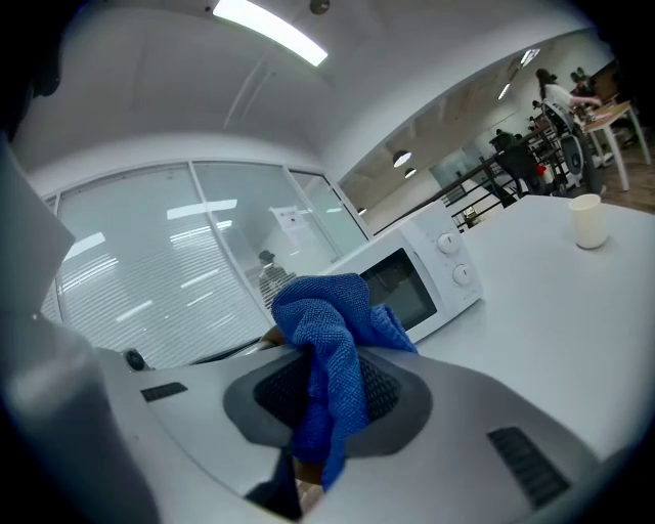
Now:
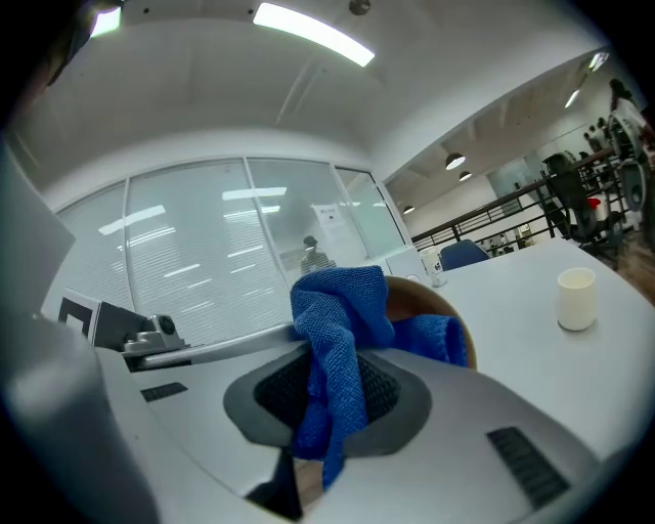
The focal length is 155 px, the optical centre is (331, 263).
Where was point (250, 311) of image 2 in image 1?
[217, 344]
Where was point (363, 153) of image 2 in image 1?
[314, 156]
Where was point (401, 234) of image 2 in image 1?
[363, 231]
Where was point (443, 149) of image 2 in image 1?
[387, 150]
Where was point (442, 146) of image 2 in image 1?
[386, 147]
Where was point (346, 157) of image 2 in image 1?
[298, 160]
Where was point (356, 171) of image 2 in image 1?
[310, 174]
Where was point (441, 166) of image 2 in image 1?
[387, 165]
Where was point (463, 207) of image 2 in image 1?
[412, 201]
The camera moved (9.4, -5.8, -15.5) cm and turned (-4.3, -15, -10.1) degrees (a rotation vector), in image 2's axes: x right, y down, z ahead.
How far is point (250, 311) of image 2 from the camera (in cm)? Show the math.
Same point in image 1: (217, 344)
Lens distortion: too large to triangulate
Depth ≈ 94.7 cm
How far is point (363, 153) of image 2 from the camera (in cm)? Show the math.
Same point in image 1: (314, 156)
Lens distortion: too large to triangulate
Depth ≈ 233.0 cm
